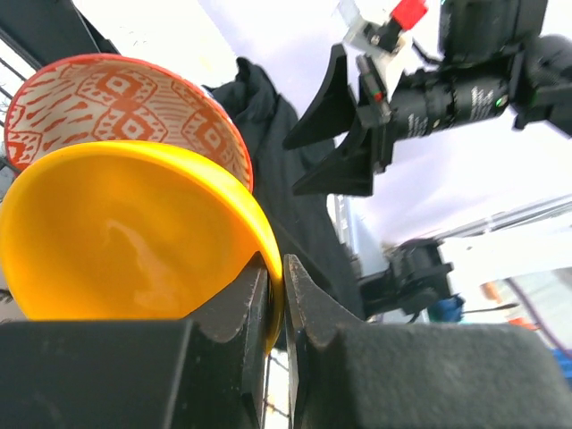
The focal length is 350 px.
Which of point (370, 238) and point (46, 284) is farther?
point (370, 238)

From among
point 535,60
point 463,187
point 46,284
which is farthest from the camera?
point 463,187

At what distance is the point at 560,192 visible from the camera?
73.3 cm

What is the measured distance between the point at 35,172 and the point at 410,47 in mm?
256

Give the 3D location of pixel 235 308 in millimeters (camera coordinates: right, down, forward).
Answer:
(-11, 23, 87)

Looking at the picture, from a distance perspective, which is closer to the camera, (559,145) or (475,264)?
(475,264)

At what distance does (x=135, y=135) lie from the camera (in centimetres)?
20.8

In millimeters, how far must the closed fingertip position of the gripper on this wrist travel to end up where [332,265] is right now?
334

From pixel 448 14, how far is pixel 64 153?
0.981 ft

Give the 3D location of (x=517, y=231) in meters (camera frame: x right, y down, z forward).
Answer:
(0.318, 0.019, 0.461)

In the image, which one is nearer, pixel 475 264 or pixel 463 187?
pixel 475 264

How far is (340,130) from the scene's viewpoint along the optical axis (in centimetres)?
38.7

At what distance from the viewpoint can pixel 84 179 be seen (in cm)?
12.9

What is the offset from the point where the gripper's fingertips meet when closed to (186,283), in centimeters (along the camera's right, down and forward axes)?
(-4.2, 1.3, 1.3)

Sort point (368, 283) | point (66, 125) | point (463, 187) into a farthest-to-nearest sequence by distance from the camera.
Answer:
point (463, 187), point (368, 283), point (66, 125)

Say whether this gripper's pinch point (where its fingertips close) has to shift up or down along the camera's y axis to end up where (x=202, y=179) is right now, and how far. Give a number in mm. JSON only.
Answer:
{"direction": "up", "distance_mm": 30}

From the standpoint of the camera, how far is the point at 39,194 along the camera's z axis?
0.122 m

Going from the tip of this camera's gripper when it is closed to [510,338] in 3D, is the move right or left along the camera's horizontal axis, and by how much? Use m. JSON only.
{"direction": "right", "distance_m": 0.023}

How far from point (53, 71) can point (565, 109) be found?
361 millimetres

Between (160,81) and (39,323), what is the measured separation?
16.7cm

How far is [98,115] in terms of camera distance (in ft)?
0.636

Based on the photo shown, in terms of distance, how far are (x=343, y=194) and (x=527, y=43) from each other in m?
0.195

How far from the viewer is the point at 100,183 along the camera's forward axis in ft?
0.439

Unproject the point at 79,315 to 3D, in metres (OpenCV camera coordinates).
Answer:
(-0.085, 0.042, 0.148)

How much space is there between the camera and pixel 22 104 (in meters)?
0.151

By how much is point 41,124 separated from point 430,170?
71.1 cm

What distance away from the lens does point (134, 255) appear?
0.515 feet
